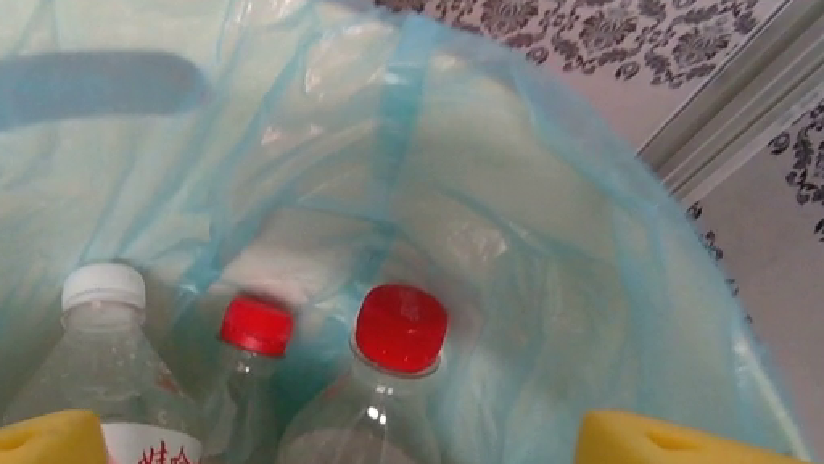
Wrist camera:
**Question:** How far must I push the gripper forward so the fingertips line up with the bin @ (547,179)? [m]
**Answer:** Approximately 0.076 metres

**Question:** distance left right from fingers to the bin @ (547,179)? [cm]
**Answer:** Right by 5.2 centimetres

